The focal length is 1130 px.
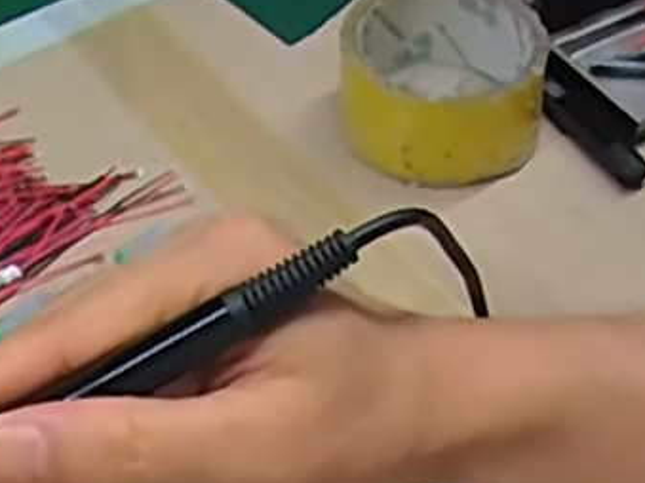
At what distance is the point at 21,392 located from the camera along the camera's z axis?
0.880 ft

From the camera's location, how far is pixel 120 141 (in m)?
0.497

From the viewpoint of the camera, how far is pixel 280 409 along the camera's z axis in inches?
10.51

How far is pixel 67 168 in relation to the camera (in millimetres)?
482

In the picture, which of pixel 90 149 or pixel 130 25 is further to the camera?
pixel 130 25

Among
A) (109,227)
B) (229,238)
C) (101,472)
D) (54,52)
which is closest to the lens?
(101,472)

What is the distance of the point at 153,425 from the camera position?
258 mm

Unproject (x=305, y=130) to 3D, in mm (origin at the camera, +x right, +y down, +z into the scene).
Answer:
(-7, -49, 497)

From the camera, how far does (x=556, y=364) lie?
309 mm

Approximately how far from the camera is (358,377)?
0.280 metres

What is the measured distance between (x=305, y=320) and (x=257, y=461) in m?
0.036

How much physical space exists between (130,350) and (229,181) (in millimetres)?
219

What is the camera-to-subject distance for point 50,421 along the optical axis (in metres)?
0.254

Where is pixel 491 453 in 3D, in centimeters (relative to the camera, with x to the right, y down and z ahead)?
(4.6, 5.8, 30.9)

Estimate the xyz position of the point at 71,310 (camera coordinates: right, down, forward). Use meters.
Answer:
(-0.060, 0.017, 0.276)

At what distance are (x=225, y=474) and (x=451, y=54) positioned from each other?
307mm

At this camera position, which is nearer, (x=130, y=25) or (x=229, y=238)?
(x=229, y=238)

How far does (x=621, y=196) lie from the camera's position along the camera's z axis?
0.475m

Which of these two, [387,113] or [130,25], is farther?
[130,25]

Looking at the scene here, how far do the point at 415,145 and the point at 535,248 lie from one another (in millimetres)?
64

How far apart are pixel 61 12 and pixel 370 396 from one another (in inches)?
13.47

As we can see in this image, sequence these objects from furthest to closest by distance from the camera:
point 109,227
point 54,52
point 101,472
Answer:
point 54,52 > point 109,227 > point 101,472
